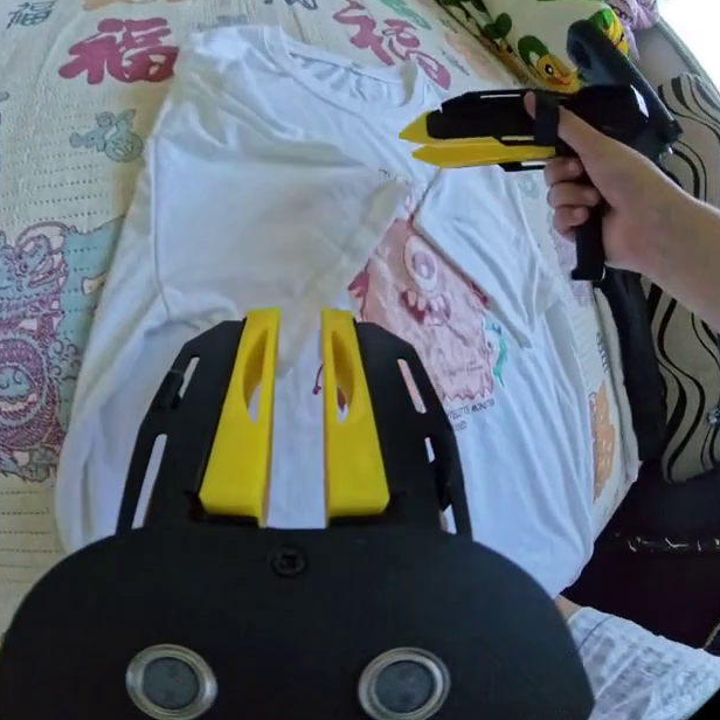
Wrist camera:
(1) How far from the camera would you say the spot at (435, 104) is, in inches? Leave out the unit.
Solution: 12.7
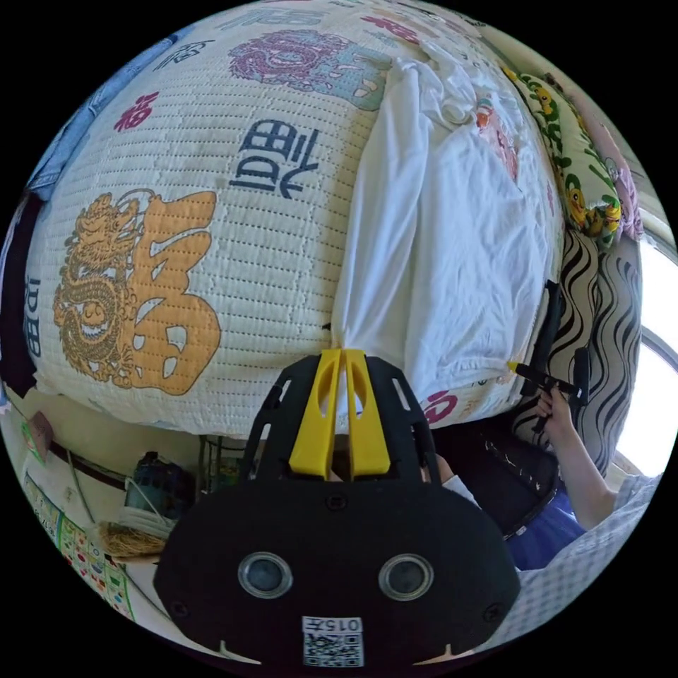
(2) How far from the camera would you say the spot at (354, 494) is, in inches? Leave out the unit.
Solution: 1.9
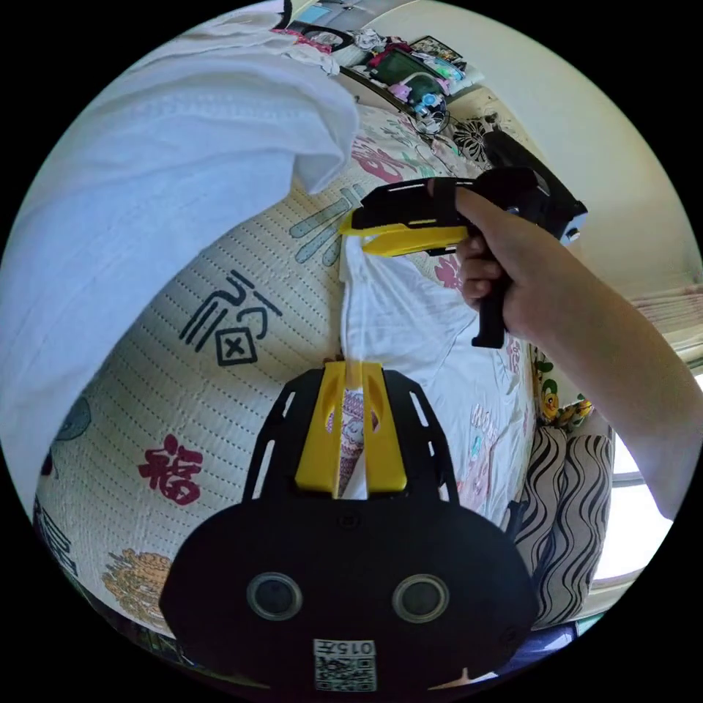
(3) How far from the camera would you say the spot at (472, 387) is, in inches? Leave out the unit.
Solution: 11.3
